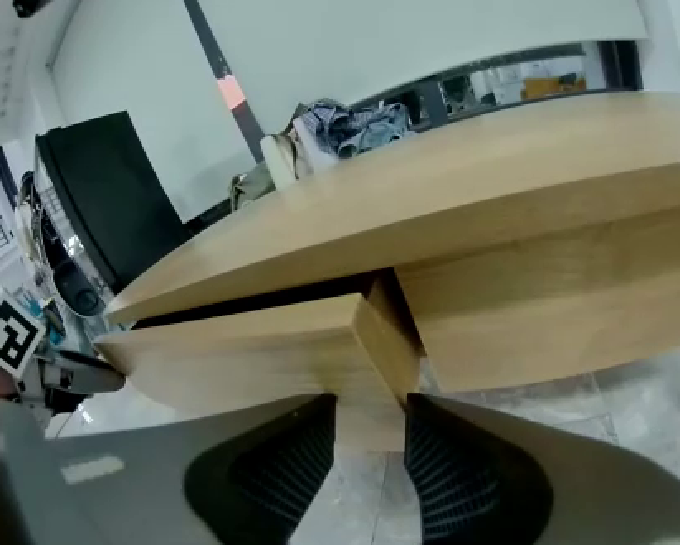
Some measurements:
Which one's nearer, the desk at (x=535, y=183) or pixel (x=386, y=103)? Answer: The desk at (x=535, y=183)
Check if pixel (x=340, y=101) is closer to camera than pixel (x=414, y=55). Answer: No
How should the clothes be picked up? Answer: Pinch a raised fold of the fabric and lift it slowly.
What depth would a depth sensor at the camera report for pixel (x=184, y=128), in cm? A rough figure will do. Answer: Approx. 112 centimetres
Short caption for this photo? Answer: Robot gripper at a wooden desk
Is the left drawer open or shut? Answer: Partly open
